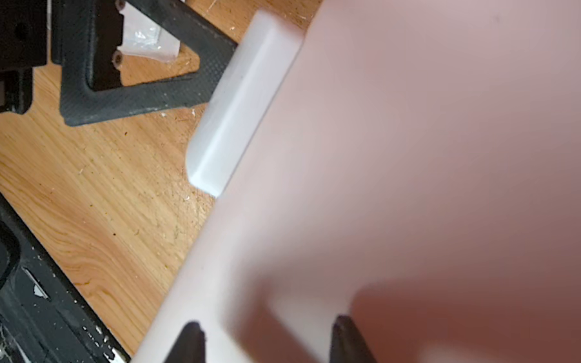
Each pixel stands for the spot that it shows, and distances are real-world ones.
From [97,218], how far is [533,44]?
30.1 cm

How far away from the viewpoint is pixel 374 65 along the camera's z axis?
0.094 meters

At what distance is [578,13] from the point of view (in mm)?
81

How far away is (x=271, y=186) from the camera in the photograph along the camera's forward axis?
0.103 m

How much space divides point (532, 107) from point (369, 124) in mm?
32

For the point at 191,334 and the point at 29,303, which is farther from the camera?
the point at 29,303

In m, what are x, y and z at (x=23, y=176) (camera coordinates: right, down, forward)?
(-0.208, -0.005, 0.332)

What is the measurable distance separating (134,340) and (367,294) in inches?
10.27

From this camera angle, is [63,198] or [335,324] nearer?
[335,324]

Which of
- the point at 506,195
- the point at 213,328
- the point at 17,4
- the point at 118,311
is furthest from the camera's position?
the point at 118,311

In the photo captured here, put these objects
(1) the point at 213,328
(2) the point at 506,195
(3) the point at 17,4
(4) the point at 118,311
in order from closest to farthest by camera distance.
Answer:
(2) the point at 506,195
(1) the point at 213,328
(3) the point at 17,4
(4) the point at 118,311

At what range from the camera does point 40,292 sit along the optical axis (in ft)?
1.116

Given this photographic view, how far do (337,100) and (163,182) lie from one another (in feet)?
0.724

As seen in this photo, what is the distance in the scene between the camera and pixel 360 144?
9.7 centimetres

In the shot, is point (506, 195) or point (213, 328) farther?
point (213, 328)

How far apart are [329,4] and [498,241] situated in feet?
0.193

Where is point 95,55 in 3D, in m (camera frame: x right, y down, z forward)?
(-0.070, -0.042, 0.146)

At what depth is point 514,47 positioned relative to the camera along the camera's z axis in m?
0.085

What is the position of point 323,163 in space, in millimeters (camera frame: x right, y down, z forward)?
(7, -4, 99)

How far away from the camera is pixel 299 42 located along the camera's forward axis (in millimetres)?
101

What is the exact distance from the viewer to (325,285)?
0.102m

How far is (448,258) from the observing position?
9.5cm
